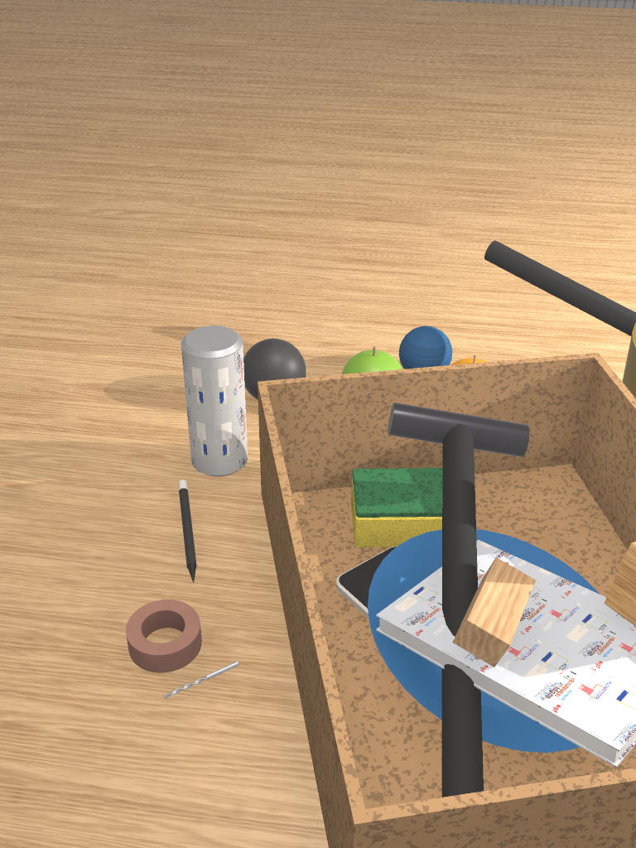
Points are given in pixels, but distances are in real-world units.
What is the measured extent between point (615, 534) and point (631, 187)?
0.86 m

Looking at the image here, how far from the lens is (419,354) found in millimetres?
957

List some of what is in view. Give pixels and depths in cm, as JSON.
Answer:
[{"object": "can", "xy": [215, 399], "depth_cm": 79.8}]

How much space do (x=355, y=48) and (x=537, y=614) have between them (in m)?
1.89

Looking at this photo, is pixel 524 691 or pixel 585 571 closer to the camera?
pixel 524 691

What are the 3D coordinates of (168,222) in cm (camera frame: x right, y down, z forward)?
(-21.7, -29.3, 133.6)

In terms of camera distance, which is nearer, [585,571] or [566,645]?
[566,645]

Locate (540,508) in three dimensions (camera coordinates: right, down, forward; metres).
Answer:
(0.197, 0.074, 0.815)

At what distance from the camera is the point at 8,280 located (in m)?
1.18

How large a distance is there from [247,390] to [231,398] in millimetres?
135

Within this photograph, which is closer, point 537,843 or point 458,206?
point 537,843

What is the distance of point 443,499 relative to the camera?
27.21 inches

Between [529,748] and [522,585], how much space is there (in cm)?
10.1

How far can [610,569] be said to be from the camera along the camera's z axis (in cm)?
75.2

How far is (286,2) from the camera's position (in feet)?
8.69

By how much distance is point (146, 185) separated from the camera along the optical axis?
145.7 centimetres

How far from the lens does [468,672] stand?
0.58 metres

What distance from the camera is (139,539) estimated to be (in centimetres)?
78.1
